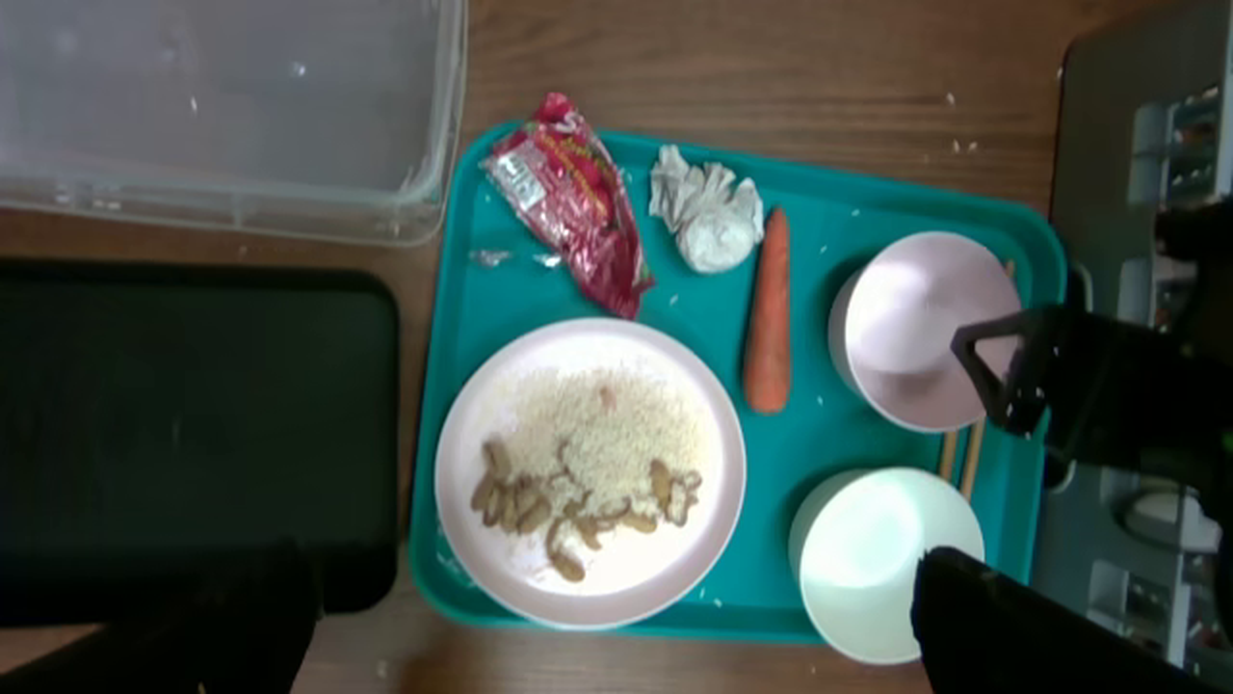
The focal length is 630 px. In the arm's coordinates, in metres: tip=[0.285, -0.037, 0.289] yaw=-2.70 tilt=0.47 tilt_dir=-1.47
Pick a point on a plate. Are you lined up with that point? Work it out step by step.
Plate: pixel (648, 567)
Going straight down, the gripper lands at: (536, 397)
Error right in the image ≈ 0.069 m
Error up in the image ≈ -0.107 m
Image right, in the arm's axes = (cos(yaw), sin(yaw)) = (cos(-2.70), sin(-2.70)) = (-0.904, -0.427)
Image up, in the arm's axes = (-sin(yaw), cos(yaw)) = (0.427, -0.904)
Move = error right × image right + error up × image up = 0.069 × (-0.904, -0.427) + (-0.107) × (0.427, -0.904) = (-0.108, 0.067) m
Goal = tip + move = (0.285, -0.037) + (-0.108, 0.067) = (0.177, 0.030) m
Distance to move = √((-0.108)² + 0.067²) = 0.127 m
Lined up (within 0.02 m)? 0.127 ≥ 0.02, so no
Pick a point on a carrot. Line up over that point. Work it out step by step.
Carrot: pixel (767, 353)
Going straight down, the gripper lands at: (536, 397)
Error right in the image ≈ 0.138 m
Error up in the image ≈ 0.028 m
Image right, in the arm's axes = (cos(yaw), sin(yaw)) = (cos(-2.70), sin(-2.70)) = (-0.904, -0.427)
Image up, in the arm's axes = (-sin(yaw), cos(yaw)) = (0.427, -0.904)
Move = error right × image right + error up × image up = 0.138 × (-0.904, -0.427) + 0.028 × (0.427, -0.904) = (-0.113, -0.084) m
Goal = tip + move = (0.285, -0.037) + (-0.113, -0.084) = (0.172, -0.121) m
Distance to move = √((-0.113)² + (-0.084)²) = 0.141 m
Lined up before moving (within 0.02 m)? 0.141 ≥ 0.02, so no
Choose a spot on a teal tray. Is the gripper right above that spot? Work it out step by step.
Teal tray: pixel (850, 211)
Going straight down, the gripper lands at: (536, 397)
Error right in the image ≈ 0.205 m
Error up in the image ≈ 0.122 m
Image right, in the arm's axes = (cos(yaw), sin(yaw)) = (cos(-2.70), sin(-2.70)) = (-0.904, -0.427)
Image up, in the arm's axes = (-sin(yaw), cos(yaw)) = (0.427, -0.904)
Move = error right × image right + error up × image up = 0.205 × (-0.904, -0.427) + 0.122 × (0.427, -0.904) = (-0.133, -0.198) m
Goal = tip + move = (0.285, -0.037) + (-0.133, -0.198) = (0.152, -0.235) m
Distance to move = √((-0.133)² + (-0.198)²) = 0.239 m
Lined up (within 0.02 m)? 0.239 ≥ 0.02, so no
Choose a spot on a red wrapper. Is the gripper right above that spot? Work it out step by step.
Red wrapper: pixel (550, 166)
Going straight down, the gripper lands at: (536, 397)
Error right in the image ≈ 0.005 m
Error up in the image ≈ 0.137 m
Image right, in the arm's axes = (cos(yaw), sin(yaw)) = (cos(-2.70), sin(-2.70)) = (-0.904, -0.427)
Image up, in the arm's axes = (-sin(yaw), cos(yaw)) = (0.427, -0.904)
Move = error right × image right + error up × image up = 0.005 × (-0.904, -0.427) + 0.137 × (0.427, -0.904) = (0.054, -0.126) m
Goal = tip + move = (0.285, -0.037) + (0.054, -0.126) = (0.339, -0.163) m
Distance to move = √(0.054² + (-0.126)²) = 0.137 m
Lined up (within 0.02 m)? 0.137 ≥ 0.02, so no
